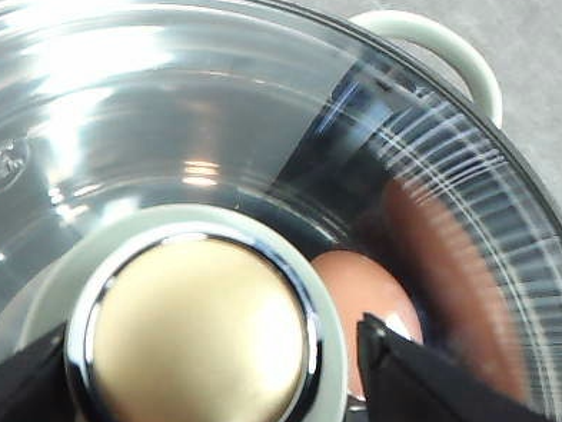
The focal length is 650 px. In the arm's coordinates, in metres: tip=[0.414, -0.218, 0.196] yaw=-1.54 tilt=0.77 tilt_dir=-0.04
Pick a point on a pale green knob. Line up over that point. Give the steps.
Pale green knob: at (199, 344)
Going straight down, the gripper lands at: (220, 339)
Gap right in the image ≈ -0.005 m
Gap up in the image ≈ -0.005 m
Image right, in the arm's axes = (cos(yaw), sin(yaw)) = (cos(-1.54), sin(-1.54)) = (0.031, -1.000)
Image up, in the arm's axes = (-sin(yaw), cos(yaw)) = (1.000, 0.031)
Move = gap right × image right + gap up × image up = -0.005 × (0.031, -1.000) + (-0.005) × (1.000, 0.031) = (-0.005, 0.005) m
New position = tip + move = (0.414, -0.218) + (-0.005, 0.005) = (0.409, -0.213) m
Distance to move = √((-0.005)² + 0.005²) = 0.007 m
Already lined up (within 0.02 m)? 0.007 < 0.02, so yes
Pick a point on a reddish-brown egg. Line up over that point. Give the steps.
Reddish-brown egg: at (371, 295)
Going straight down, the gripper lands at: (220, 339)
Gap right in the image ≈ 0.062 m
Gap up in the image ≈ 0.039 m
Image right, in the arm's axes = (cos(yaw), sin(yaw)) = (cos(-1.54), sin(-1.54)) = (0.031, -1.000)
Image up, in the arm's axes = (-sin(yaw), cos(yaw)) = (1.000, 0.031)
Move = gap right × image right + gap up × image up = 0.062 × (0.031, -1.000) + 0.039 × (1.000, 0.031) = (0.041, -0.061) m
New position = tip + move = (0.414, -0.218) + (0.041, -0.061) = (0.455, -0.279) m
Distance to move = √(0.041² + (-0.061)²) = 0.073 m
Already lined up (within 0.02 m)? 0.073 ≥ 0.02, so no
